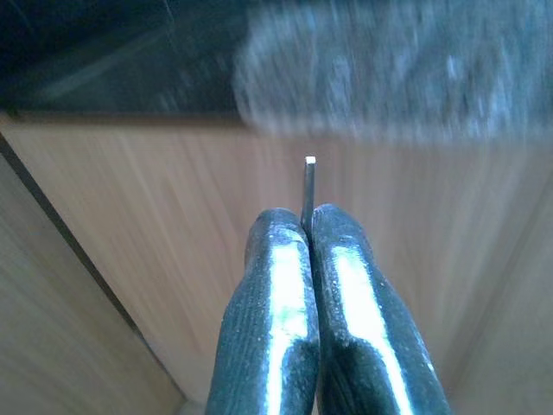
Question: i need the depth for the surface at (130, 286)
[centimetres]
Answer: Estimated at 54.9 cm.

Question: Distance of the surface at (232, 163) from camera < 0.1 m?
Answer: no

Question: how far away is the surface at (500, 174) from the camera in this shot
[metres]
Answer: Roughly 0.238 m.

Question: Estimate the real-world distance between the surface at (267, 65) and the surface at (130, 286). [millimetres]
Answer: Close to 471 mm.

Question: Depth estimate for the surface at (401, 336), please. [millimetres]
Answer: It's roughly 56 mm from the lens.

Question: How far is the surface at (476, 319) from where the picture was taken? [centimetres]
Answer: About 35.0 cm from the camera.

